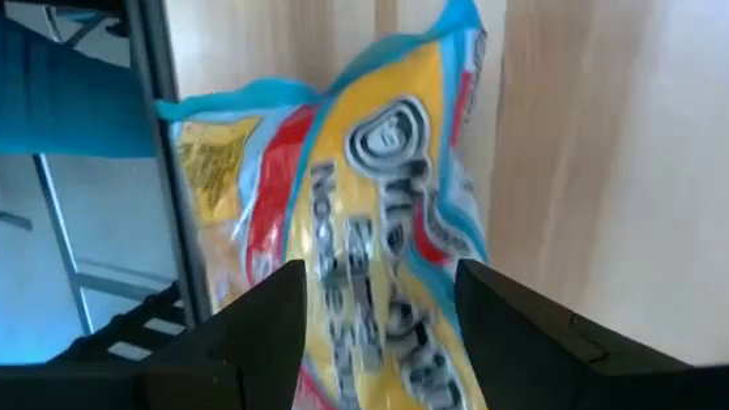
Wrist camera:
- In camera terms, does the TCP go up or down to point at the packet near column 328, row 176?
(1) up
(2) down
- 1
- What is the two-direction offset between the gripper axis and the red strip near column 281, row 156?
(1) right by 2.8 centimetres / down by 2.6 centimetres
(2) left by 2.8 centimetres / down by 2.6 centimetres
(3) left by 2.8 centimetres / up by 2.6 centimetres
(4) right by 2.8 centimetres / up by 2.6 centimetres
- 3
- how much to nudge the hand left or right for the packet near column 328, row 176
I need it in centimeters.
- left by 1.4 centimetres
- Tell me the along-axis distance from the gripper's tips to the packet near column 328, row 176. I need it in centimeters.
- 1.2 centimetres
